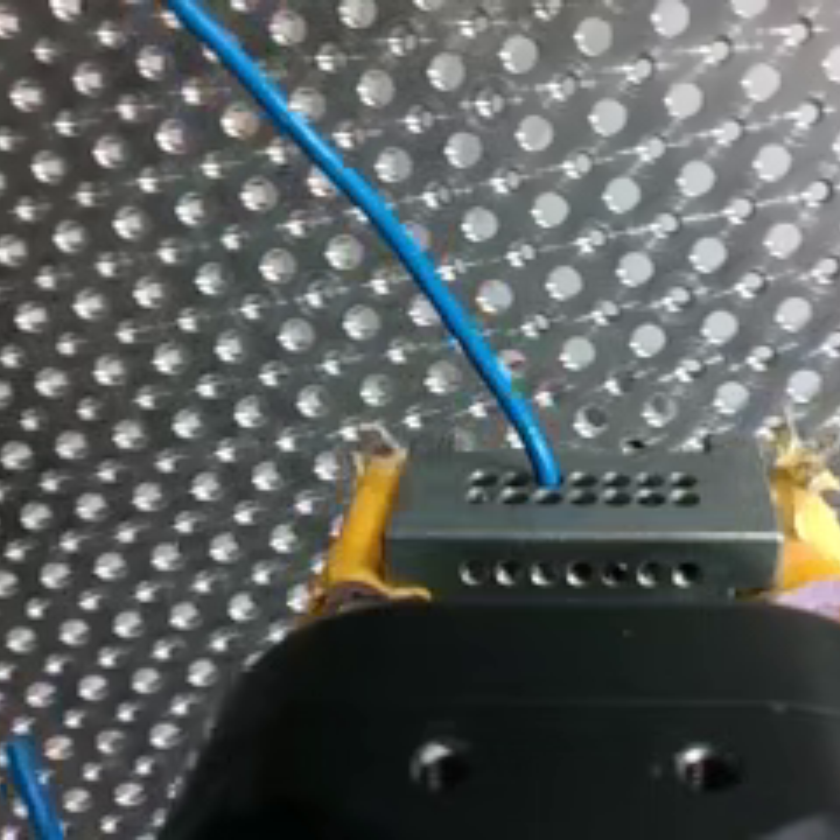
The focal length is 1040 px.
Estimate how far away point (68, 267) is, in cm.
30.6
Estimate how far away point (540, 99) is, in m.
0.27
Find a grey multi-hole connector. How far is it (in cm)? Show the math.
Position in the image: (656, 523)
Edge pixels: (385, 532), (773, 518)
Apparent span = sqrt((773 - 385)^2 + (532 - 518)^2) = 388 px
Actual span ≈ 4.3 cm
Depth = focal length * actual span / apparent span = 1040 * 4.3 / 388 = 11.5 cm
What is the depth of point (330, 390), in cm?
30.4
